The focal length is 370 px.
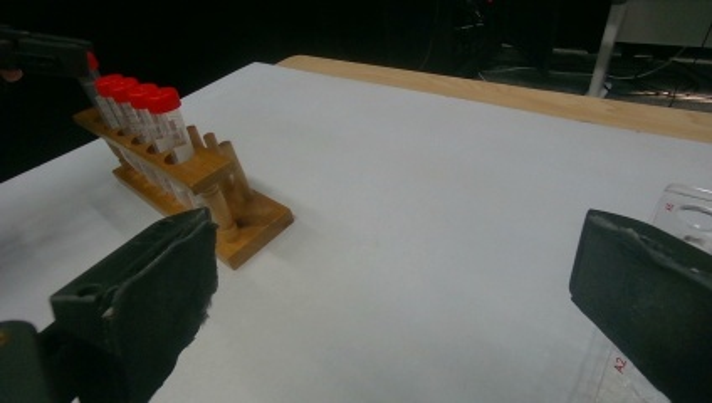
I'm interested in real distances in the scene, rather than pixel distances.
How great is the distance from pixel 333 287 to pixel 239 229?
98 mm

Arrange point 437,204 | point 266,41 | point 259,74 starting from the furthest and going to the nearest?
point 266,41 → point 259,74 → point 437,204

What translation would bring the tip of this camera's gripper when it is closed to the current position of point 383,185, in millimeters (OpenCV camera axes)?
(18, -21, 229)

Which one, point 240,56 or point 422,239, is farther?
point 240,56

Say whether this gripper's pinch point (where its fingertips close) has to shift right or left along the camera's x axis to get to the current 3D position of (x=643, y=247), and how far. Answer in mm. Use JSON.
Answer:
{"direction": "right", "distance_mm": 45}

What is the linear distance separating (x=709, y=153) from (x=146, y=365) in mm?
417

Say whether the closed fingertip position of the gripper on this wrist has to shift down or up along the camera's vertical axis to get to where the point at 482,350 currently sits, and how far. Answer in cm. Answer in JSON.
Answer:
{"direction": "down", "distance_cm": 8.0}

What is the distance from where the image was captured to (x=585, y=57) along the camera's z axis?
6.111ft

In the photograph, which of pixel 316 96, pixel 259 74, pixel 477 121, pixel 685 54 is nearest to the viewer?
pixel 477 121

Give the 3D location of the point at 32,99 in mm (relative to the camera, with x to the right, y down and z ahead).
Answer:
(-730, -229, 821)

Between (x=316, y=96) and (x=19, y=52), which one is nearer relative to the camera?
(x=19, y=52)

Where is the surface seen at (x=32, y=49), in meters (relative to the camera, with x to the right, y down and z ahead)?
(-0.239, -0.112, 0.269)

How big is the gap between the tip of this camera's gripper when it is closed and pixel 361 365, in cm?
13.7

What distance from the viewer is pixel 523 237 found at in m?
0.268

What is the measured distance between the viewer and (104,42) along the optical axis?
3.124 ft

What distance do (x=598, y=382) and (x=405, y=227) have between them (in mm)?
156

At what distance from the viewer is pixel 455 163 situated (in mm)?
349

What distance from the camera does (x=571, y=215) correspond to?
0.907 ft

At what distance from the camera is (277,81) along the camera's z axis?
584 millimetres

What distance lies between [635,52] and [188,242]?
228.8 centimetres

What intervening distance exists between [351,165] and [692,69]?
6.533 ft

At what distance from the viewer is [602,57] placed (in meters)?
1.420

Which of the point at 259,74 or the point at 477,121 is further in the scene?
the point at 259,74

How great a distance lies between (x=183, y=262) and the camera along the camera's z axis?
0.232ft

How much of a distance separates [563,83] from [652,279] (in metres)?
1.970

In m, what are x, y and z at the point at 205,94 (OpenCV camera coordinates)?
(-0.243, -0.173, 0.591)

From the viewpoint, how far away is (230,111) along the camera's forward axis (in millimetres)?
526
